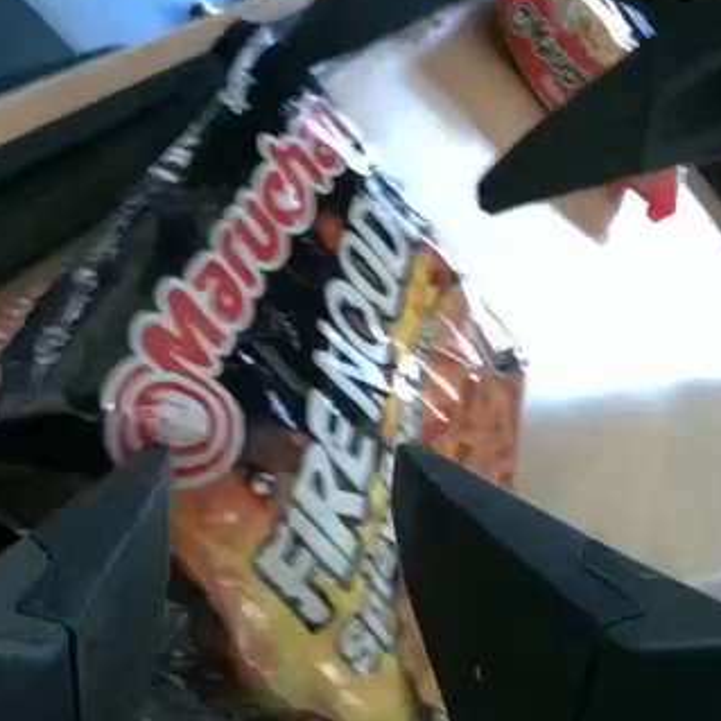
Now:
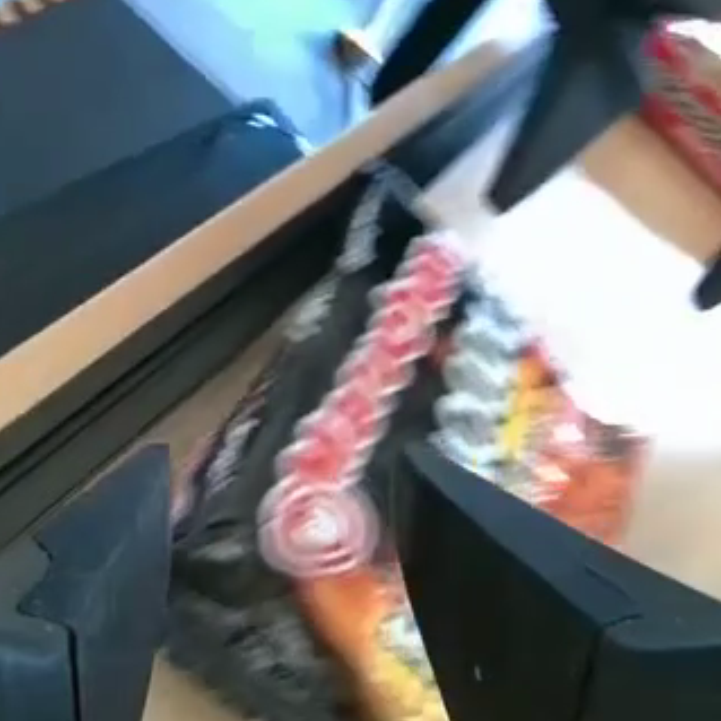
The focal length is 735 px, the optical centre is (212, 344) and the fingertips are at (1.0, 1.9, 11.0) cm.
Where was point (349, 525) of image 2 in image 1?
[210, 423]
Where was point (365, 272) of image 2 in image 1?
[240, 120]
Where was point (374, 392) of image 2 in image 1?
[250, 262]
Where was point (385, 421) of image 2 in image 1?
[258, 299]
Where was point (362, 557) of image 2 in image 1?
[223, 467]
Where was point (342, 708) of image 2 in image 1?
[217, 660]
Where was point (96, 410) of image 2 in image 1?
out of view
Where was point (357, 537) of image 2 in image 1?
[217, 439]
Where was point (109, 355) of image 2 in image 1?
out of view
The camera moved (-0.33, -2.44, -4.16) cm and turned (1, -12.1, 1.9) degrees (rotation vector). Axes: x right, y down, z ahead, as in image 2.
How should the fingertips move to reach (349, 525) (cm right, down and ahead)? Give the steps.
In image 1: (210, 423)
Lens distortion: small
Without the rotation = (210, 423) rotated by (-1, 12.1, -1.9) degrees = (371, 435)
Disparity in y = 435 − 525 = -90 px
Pixels from centre = 435 − 344 = 91 px
Depth = (focal length × move down − pixels from centre × move ahead) ÷ disparity = (735 × (-2.44) − 91 × (-4.16)) ÷ (-90) = (-1793.4 − (-378.56)) ÷ (-90) = -1414.84 ÷ (-90) = 15.7 cm
Right of the camera = (x − centre x) × depth ÷ focal length = (349 − 212) × 15.7 ÷ 735 = 2.9 cm
Down from the camera = (y − centre y) × depth ÷ focal length = (525 − 344) × 15.7 ÷ 735 = 3.9 cm
Offset = (right, down, depth) − fingertips = (2.9, 3.9, 15.7) − (1.0, 1.9, 11.0) = (1.9, 2.0, 4.7) cm
Between the fingers? no
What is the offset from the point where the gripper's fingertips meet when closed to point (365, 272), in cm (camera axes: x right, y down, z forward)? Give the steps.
In image 1: (240, 120)
Lens distortion: small
Without the rotation = (240, 120) rotated by (-1, 12.1, -1.9) degrees = (391, 124)
Disparity in y = 124 − 272 = -148 px
Pixels from centre = 124 − 344 = -220 px
Depth = (focal length × move down − pixels from centre × move ahead) ÷ disparity = (735 × (-2.44) − (-220) × (-4.16)) ÷ (-148) = (-1793.4 − 915.2) ÷ (-148) = -2708.6 ÷ (-148) = 18.3 cm
Right of the camera = (x − centre x) × depth ÷ focal length = (365 − 212) × 18.3 ÷ 735 = 3.8 cm
Down from the camera = (y − centre y) × depth ÷ focal length = (272 − 344) × 18.3 ÷ 735 = -1.8 cm
Offset = (right, down, depth) − fingertips = (3.8, -1.8, 18.3) − (1.0, 1.9, 11.0) = (2.8, -3.7, 7.3) cm
Between the fingers? no
